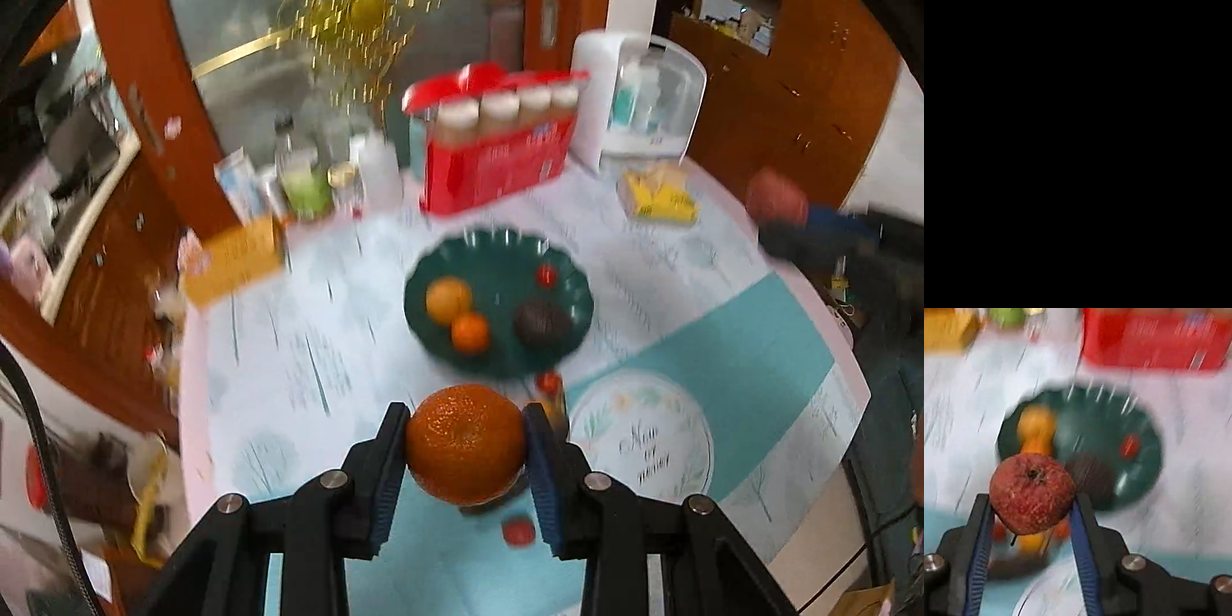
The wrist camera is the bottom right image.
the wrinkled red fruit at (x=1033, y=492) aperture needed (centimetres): 2.9
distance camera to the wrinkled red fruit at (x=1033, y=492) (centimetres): 10.4
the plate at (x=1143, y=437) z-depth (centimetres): 44.2
